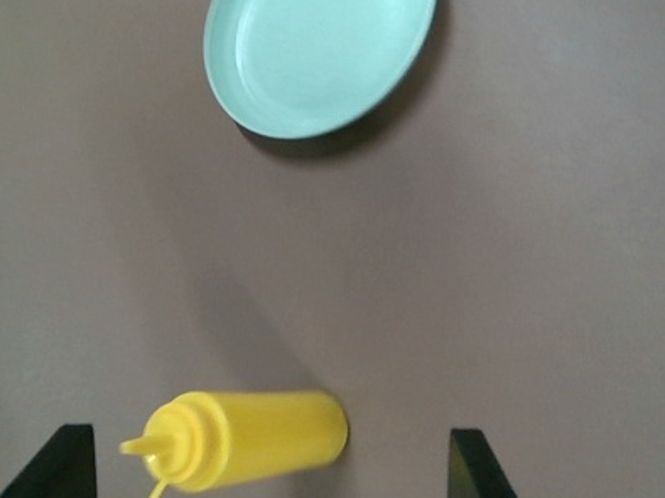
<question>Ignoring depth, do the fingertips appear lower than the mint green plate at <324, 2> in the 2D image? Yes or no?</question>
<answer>yes</answer>
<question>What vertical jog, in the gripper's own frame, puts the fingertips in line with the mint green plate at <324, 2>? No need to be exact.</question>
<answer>18 cm up</answer>
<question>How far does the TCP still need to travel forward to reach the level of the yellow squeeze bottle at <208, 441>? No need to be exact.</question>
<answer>about 15 cm</answer>
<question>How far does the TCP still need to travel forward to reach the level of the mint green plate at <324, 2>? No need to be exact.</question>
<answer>about 37 cm</answer>
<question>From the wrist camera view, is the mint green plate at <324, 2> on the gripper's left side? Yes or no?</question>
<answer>no</answer>
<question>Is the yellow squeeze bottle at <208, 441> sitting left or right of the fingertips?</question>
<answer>left</answer>
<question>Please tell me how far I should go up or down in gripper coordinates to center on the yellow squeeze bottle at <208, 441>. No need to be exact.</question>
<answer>7 cm down</answer>
